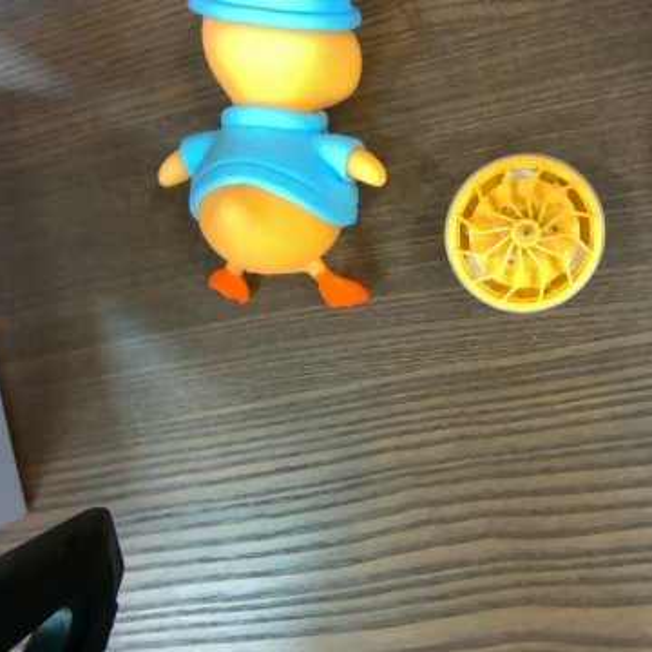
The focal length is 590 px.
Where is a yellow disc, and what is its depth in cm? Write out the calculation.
Pixel: (526, 218)
Edges: (446, 233), (604, 233)
Size in pixels = 604 - 446 = 158 px
Actual size ≈ 5.1 cm
Depth = focal length · actual size / size in pixels = 590 · 5.1 / 158 = 19.0 cm
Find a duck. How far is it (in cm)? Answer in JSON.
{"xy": [272, 171], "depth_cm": 18.1}
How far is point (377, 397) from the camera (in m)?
0.233
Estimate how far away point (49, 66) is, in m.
0.236
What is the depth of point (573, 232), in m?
0.190
